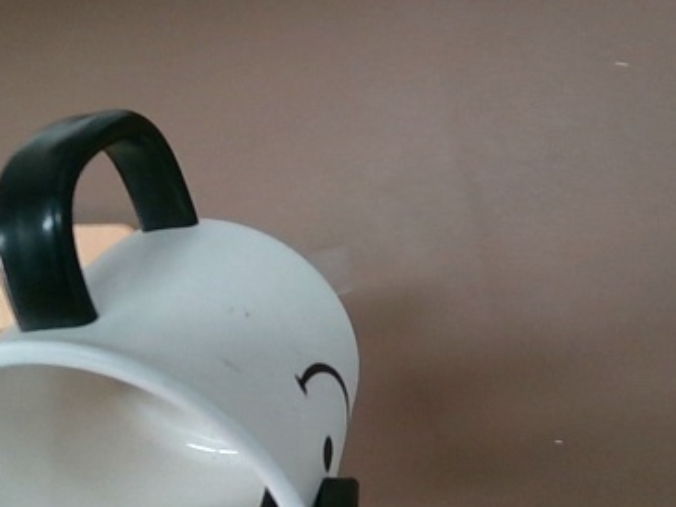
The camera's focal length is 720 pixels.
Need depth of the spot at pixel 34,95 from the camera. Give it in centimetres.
Relative to the camera, the spot at pixel 34,95 sits at a depth of 48.2 cm.
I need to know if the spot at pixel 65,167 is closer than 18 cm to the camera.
Yes
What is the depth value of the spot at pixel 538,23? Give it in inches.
From the lens, the spot at pixel 538,23 is about 17.0 in away.
